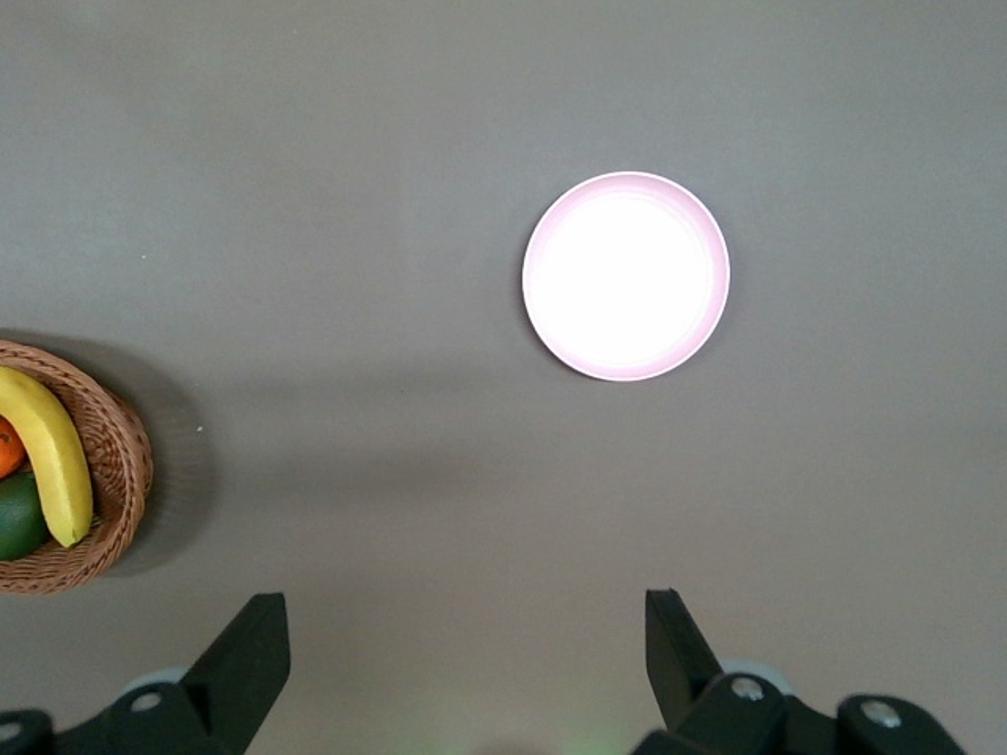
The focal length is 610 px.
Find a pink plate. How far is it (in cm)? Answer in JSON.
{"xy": [628, 276], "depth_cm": 59.0}
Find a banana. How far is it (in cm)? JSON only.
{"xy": [51, 456], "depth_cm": 57.1}
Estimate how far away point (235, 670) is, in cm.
12.0
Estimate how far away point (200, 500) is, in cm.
63.9
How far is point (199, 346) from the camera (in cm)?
61.2
